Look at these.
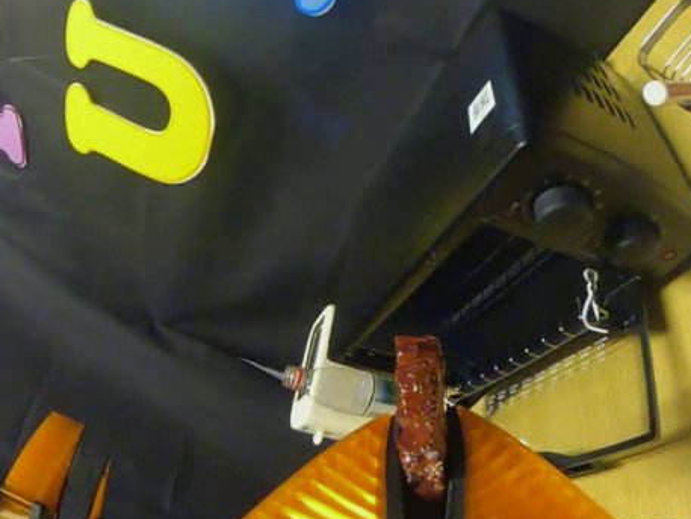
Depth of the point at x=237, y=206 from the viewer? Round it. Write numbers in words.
seventy-eight centimetres
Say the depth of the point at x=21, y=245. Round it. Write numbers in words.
eighty-five centimetres
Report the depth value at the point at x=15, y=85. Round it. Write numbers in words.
sixty-eight centimetres
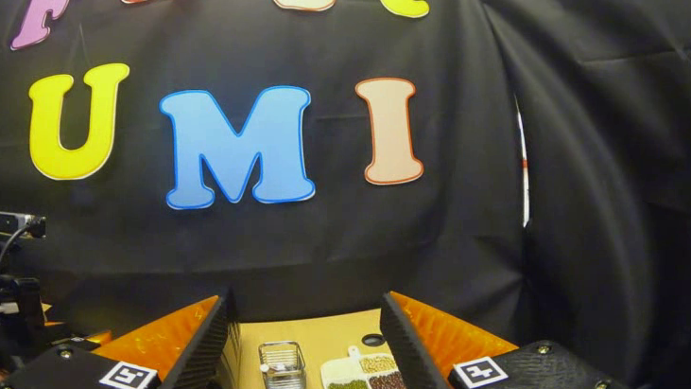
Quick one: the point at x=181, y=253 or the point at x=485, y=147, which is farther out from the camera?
the point at x=485, y=147
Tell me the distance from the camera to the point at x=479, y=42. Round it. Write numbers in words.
seventy-three centimetres
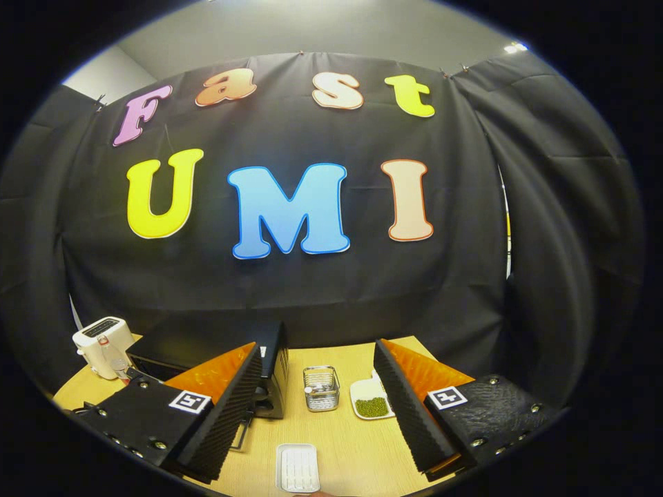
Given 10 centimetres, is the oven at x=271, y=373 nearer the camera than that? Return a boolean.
false
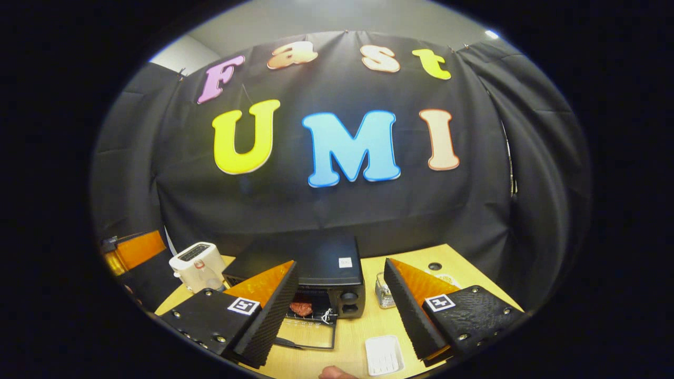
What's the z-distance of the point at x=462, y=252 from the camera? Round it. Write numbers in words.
sixty centimetres
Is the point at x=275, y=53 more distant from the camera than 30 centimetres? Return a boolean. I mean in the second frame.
true
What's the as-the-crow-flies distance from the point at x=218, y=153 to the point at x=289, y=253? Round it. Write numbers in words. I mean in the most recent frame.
fifty-two centimetres
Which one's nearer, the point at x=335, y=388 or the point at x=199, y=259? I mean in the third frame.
the point at x=335, y=388
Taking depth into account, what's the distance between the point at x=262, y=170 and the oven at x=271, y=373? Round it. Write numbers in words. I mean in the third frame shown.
fifty-seven centimetres
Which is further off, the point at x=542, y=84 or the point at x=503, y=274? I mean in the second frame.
the point at x=503, y=274
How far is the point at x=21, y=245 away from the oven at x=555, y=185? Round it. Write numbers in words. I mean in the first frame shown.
one hundred one centimetres
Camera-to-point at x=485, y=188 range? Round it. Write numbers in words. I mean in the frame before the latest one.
sixty-three centimetres
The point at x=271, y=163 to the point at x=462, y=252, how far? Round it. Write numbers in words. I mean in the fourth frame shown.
ninety-five centimetres
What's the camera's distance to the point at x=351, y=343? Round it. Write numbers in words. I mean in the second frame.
fifty-eight centimetres
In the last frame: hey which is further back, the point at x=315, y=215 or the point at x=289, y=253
the point at x=315, y=215
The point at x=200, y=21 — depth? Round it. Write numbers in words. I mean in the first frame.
fifty-four centimetres
